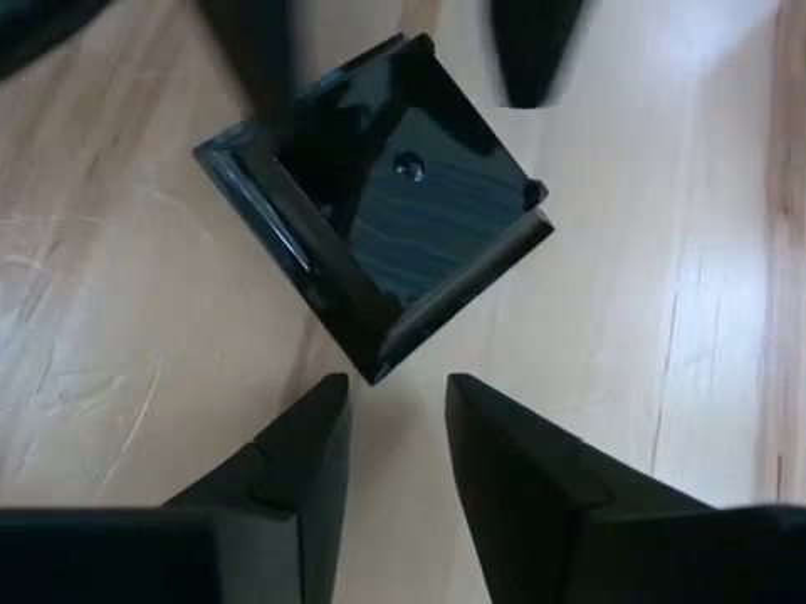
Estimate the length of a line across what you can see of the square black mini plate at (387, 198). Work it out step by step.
Actual size ≈ 5.8 cm
Edges: (282, 268), (481, 115)
Size in the image = √((481 - 282)² + (268 - 115)²) = 251 px
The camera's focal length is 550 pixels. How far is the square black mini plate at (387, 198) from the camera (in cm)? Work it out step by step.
Distance from the camera = focal length × actual size / size in the image = 550 × 5.8 / 251 = 12.7 cm
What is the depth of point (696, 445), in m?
0.135
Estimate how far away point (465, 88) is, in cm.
13.6
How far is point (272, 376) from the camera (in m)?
0.110
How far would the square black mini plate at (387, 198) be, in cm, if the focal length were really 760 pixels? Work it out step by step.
Distance from the camera = focal length × actual size / size in the image = 760 × 5.8 / 251 = 17.6 cm
